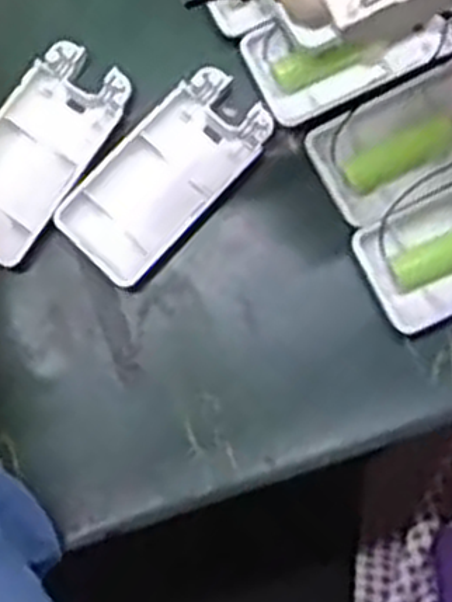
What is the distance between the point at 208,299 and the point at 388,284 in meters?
0.073

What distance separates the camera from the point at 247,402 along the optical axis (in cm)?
43.6

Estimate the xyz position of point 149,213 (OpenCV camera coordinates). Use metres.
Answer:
(-0.032, -0.037, 0.443)

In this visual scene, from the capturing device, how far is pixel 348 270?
439mm

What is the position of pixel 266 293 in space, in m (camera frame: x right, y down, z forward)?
(0.016, -0.003, 0.441)

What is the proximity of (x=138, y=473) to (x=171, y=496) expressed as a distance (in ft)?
0.053

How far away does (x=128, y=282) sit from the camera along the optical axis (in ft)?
1.426

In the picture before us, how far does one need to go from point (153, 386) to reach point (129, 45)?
0.497ft

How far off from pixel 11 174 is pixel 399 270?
0.166m

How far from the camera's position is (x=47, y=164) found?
0.440 metres

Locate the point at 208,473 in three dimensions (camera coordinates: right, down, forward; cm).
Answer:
(-0.8, 6.8, 43.1)

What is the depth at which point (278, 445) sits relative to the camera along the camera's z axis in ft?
1.416

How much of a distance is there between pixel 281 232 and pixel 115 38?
116 millimetres

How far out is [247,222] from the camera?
44.2cm

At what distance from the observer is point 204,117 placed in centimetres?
44.5

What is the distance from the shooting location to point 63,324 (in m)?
0.438

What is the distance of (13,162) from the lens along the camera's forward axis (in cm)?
44.0
